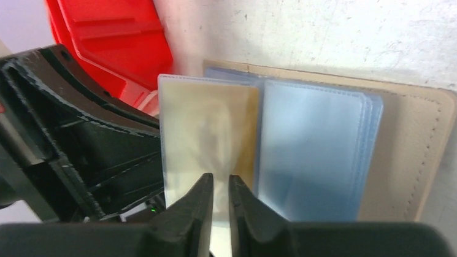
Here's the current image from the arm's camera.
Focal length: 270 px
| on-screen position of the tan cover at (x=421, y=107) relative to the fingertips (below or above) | above |
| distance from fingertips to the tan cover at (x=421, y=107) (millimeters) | 97 |
